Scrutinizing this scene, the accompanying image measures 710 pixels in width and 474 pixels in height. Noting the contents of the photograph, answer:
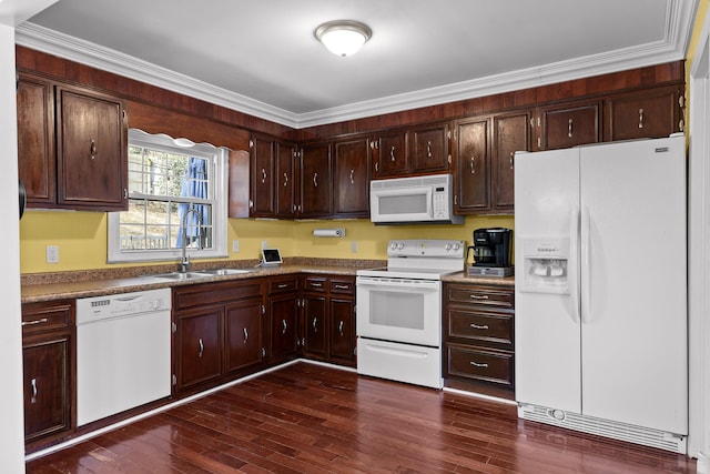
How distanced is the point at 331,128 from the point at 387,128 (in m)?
0.67

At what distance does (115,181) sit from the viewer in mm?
3211

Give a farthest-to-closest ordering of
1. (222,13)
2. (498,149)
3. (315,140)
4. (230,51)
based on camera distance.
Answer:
(315,140)
(498,149)
(230,51)
(222,13)

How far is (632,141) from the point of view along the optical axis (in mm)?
2725

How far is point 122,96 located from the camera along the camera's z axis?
130 inches

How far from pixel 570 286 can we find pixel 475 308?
778 millimetres

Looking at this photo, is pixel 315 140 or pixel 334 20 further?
pixel 315 140

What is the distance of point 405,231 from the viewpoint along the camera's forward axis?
4.48 m

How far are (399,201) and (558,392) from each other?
1985mm

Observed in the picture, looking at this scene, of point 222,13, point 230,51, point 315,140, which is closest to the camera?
point 222,13

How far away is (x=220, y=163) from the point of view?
4391mm

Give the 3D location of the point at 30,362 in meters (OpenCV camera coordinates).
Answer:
(-1.76, 0.68, 2.50)

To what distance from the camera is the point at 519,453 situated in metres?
2.58

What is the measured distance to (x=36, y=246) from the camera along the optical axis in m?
3.04

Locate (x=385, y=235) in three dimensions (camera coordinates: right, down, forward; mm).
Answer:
(307, -11, 4621)

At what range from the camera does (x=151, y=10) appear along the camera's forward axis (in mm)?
2576

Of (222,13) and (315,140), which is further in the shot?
(315,140)

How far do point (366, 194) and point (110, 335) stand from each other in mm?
2453

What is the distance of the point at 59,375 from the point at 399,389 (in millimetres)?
2326

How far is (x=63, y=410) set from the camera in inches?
104

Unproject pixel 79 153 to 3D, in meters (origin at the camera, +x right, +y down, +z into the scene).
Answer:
(-1.81, -0.55, 3.01)

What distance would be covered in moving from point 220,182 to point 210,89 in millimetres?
896

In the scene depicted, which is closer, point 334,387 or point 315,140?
point 334,387
